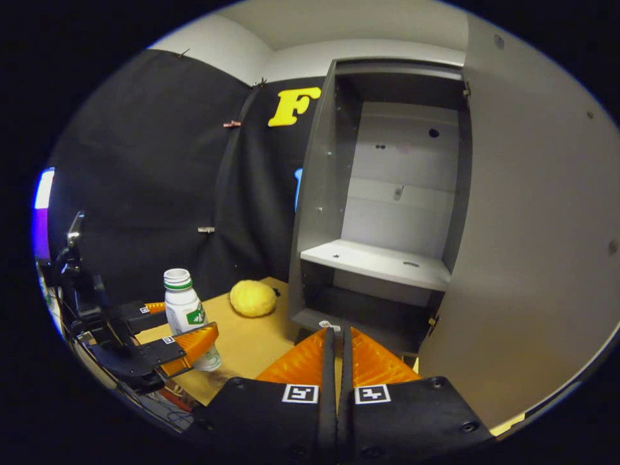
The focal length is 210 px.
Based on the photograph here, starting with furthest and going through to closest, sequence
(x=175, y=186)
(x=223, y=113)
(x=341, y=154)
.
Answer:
(x=223, y=113) > (x=175, y=186) > (x=341, y=154)

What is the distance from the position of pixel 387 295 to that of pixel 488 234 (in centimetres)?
42.5

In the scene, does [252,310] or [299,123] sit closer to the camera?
[252,310]

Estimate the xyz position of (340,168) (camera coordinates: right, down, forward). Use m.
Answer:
(0.080, -0.199, 0.539)

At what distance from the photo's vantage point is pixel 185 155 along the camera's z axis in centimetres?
78.9

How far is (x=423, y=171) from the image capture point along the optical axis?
1.679ft

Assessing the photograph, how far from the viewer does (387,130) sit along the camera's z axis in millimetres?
556

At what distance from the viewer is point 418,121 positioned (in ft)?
1.660

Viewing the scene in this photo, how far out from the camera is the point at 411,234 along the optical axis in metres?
0.532

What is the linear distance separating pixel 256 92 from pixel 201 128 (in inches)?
19.15

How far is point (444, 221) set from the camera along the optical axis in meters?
0.485

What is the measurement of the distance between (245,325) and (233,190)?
74.0cm

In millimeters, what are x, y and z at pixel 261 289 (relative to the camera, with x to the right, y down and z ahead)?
(-154, 197, 603)

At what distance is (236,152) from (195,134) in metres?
0.272

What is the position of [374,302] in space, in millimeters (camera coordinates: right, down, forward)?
(178, 228, 535)

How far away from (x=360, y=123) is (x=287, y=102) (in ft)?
1.933

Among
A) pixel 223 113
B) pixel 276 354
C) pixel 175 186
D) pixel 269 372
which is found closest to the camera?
pixel 269 372

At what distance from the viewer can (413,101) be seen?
1.568 feet

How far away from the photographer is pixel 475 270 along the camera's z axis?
20.5cm

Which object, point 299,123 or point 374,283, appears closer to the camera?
point 374,283

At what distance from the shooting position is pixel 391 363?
80 millimetres

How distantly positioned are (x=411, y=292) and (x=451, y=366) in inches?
14.56

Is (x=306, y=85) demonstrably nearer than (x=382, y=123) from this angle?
No
